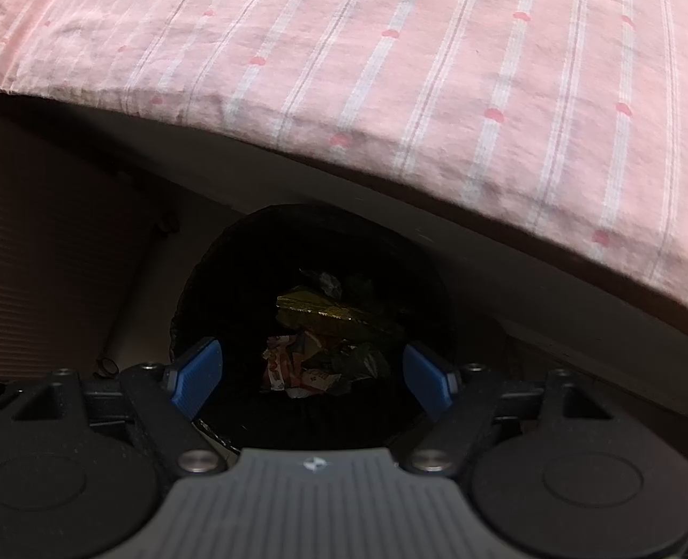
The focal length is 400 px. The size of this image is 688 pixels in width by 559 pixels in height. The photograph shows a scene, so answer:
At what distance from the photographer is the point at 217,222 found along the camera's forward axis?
843 millimetres

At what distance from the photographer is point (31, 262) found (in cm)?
55.3

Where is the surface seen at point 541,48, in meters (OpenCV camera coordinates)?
(0.070, -0.078, 0.109)

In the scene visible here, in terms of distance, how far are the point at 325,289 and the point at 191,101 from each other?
33.4cm

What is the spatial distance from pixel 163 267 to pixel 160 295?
66mm

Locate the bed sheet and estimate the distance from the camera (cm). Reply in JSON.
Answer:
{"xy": [427, 43], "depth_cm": 11.8}

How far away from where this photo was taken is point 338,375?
486 mm

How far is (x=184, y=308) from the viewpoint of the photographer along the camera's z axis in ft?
1.364

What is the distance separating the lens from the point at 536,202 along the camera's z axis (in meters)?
0.105

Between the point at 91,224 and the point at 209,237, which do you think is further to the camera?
the point at 209,237

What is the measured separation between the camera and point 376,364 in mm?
455

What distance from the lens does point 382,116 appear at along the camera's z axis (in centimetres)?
11.7

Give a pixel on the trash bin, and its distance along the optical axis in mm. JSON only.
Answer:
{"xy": [235, 284], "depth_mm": 456}

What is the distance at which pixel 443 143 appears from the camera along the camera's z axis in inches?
4.43

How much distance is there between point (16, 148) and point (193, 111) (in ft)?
1.834

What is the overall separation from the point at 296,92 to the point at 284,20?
38 mm

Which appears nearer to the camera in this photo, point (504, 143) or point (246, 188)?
point (504, 143)

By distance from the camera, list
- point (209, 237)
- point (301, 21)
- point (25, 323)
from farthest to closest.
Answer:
1. point (209, 237)
2. point (25, 323)
3. point (301, 21)

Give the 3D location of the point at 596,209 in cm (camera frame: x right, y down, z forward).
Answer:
(7.5, -1.9, 10.1)
